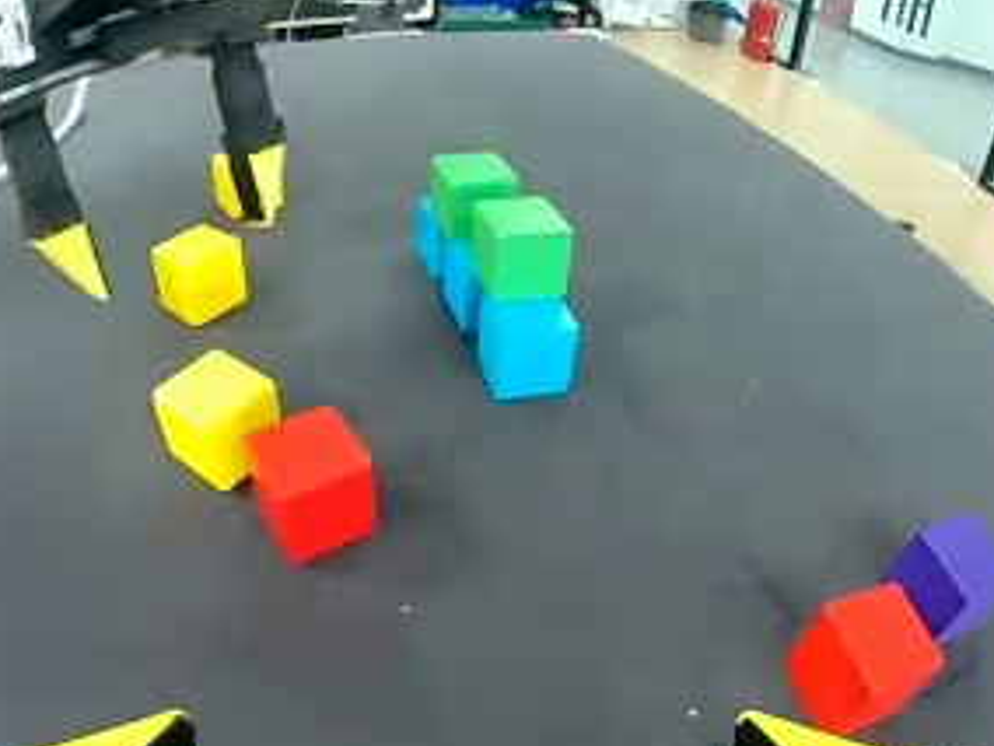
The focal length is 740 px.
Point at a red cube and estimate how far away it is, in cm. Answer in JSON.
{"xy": [309, 464], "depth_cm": 20.6}
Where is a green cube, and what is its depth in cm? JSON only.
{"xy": [526, 243], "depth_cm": 25.0}
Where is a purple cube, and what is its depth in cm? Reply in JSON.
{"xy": [953, 569], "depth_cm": 19.4}
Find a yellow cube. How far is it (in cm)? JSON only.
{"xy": [201, 264], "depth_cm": 28.5}
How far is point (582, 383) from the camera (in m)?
0.284
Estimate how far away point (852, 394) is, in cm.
29.1
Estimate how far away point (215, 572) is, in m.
0.212
